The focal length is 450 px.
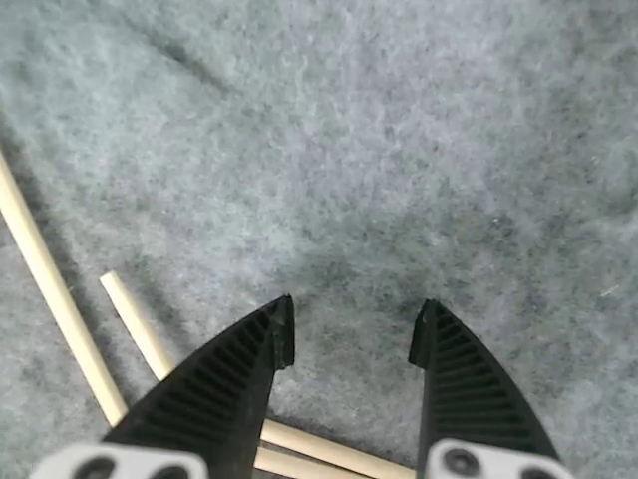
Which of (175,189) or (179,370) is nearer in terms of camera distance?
(179,370)

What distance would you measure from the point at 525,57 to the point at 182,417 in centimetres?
11.3

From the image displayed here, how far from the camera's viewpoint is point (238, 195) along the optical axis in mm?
120

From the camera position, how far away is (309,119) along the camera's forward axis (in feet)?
0.380

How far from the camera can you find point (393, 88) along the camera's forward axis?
0.375ft

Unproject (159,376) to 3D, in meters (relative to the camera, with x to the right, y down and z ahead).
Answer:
(-0.042, 0.039, 0.124)

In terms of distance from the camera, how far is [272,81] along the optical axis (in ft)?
0.374

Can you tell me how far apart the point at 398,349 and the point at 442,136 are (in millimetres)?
60

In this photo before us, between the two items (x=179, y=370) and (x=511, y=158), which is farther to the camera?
(x=511, y=158)

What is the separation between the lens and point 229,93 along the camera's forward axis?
0.376 feet

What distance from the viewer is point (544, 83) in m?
0.115

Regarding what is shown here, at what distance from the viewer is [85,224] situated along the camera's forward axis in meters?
0.122

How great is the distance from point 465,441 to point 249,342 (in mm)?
50

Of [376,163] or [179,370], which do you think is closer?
[179,370]

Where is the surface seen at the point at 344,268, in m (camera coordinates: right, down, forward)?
(0.008, 0.009, 0.125)

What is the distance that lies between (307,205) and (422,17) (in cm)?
5.4

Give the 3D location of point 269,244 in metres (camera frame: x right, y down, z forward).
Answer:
(-0.012, 0.003, 0.123)

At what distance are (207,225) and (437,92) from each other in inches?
2.71

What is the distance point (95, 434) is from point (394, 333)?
9.4cm

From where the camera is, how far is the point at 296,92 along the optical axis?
0.376ft

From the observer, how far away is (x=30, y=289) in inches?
4.95
